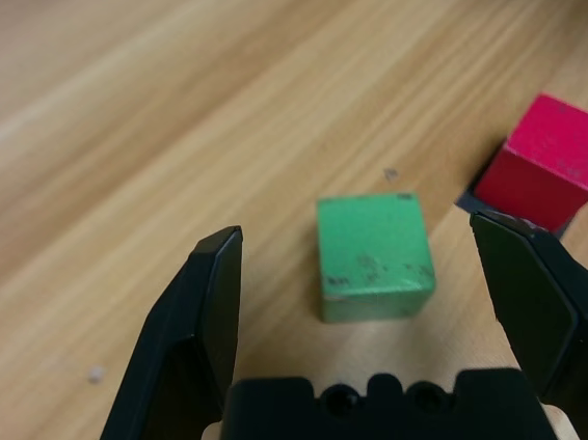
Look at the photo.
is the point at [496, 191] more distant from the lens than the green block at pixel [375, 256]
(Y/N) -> Y
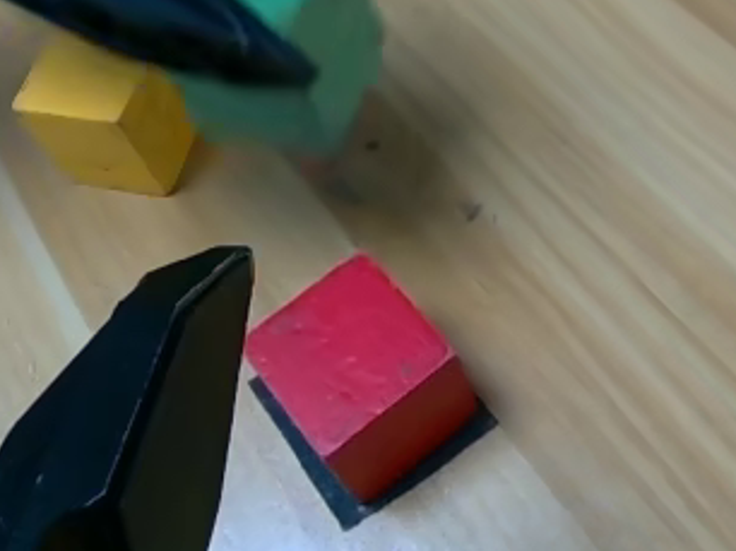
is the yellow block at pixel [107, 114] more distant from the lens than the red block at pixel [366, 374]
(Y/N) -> Y
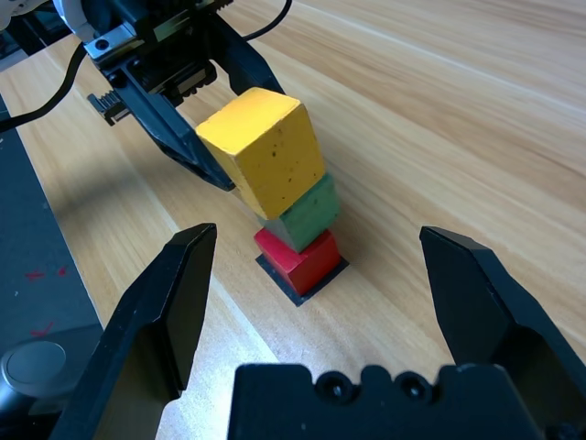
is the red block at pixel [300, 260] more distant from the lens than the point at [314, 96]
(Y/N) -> N
